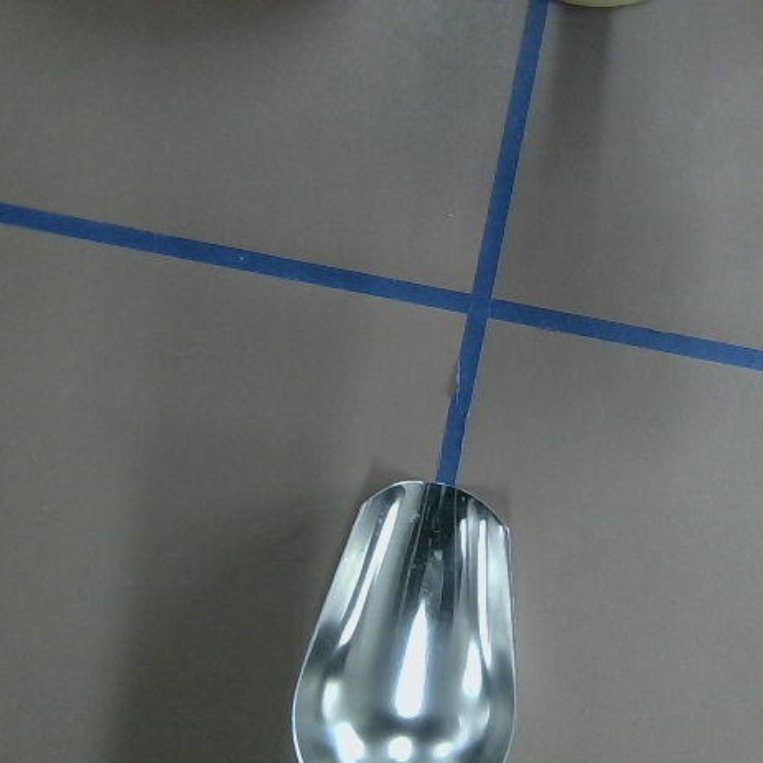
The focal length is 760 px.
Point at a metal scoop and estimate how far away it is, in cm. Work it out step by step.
Position in the image: (404, 699)
Endpoints: (312, 636), (513, 636)
Size in the image = 513 - 312 = 201 px
Actual size ~ 9.3 cm
Distance = focal length * actual size / size in the image = 760 * 9.3 / 201 = 35.2 cm
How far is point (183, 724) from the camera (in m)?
0.365
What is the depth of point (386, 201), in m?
0.374
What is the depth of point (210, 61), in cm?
37.3
